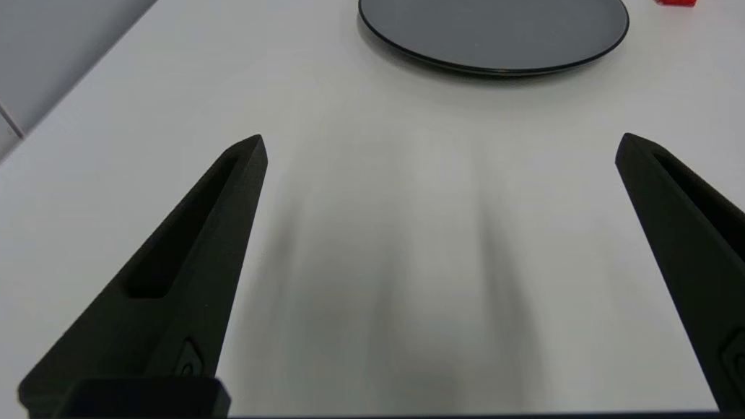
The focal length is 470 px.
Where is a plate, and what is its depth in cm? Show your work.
Location: (493, 11)
Endpoints: (358, 1), (628, 28)
Size in pixels = √((628 - 358)² + (28 - 1)²) = 271 px
Physical size ≈ 22.4 cm
Depth = focal length · physical size / size in pixels = 470 · 22.4 / 271 = 38.8 cm
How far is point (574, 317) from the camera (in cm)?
20.7
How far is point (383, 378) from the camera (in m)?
0.186
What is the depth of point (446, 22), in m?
0.399
